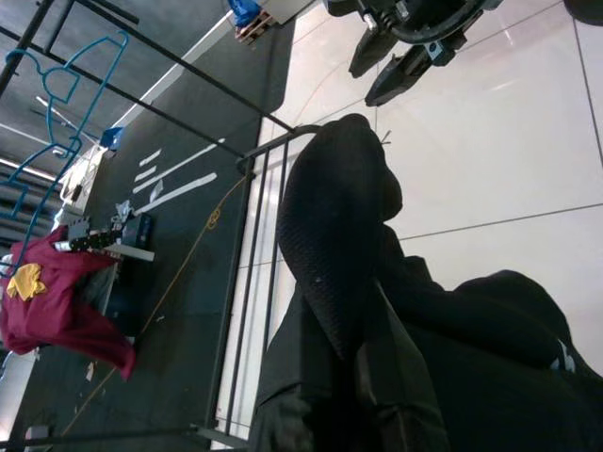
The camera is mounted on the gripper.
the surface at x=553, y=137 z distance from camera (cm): 81.7
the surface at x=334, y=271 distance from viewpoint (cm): 6.5
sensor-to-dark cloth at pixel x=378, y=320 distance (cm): 6.7
